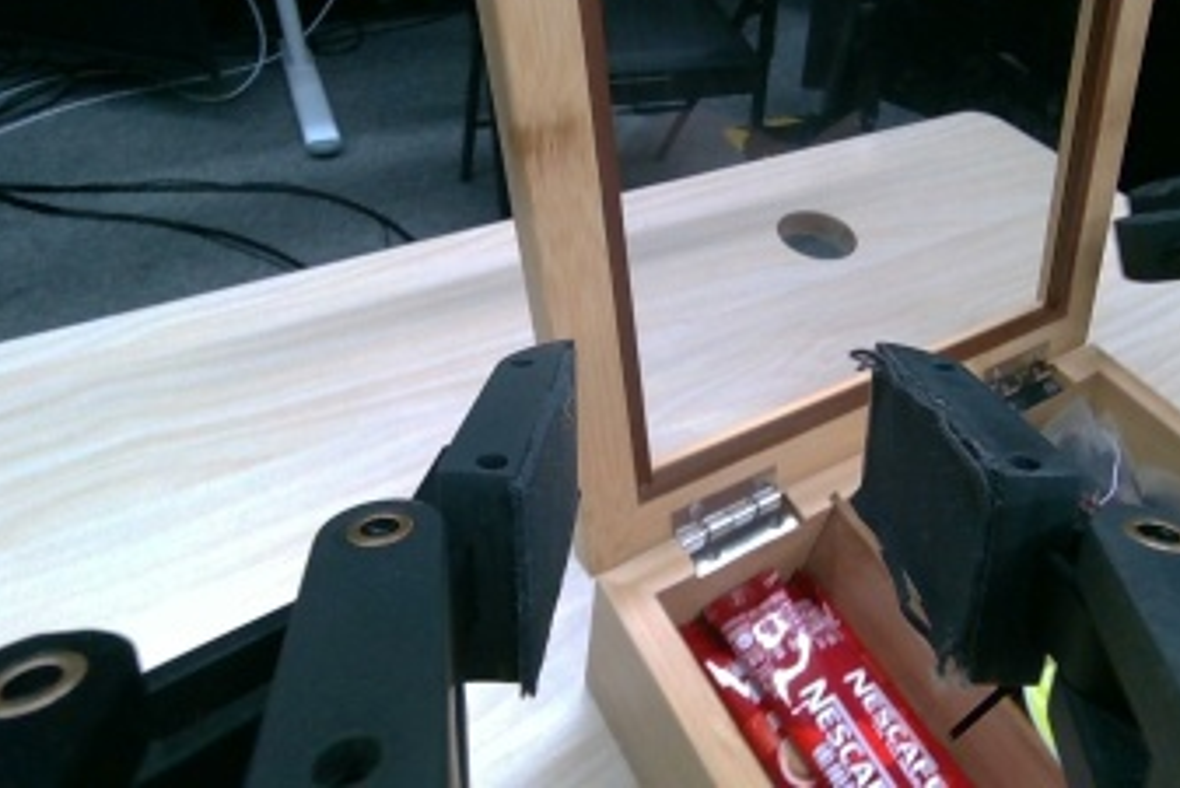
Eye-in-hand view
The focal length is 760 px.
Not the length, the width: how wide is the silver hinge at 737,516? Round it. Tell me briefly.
Maybe 2 centimeters.
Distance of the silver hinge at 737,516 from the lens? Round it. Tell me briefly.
Looks like 23 centimeters.
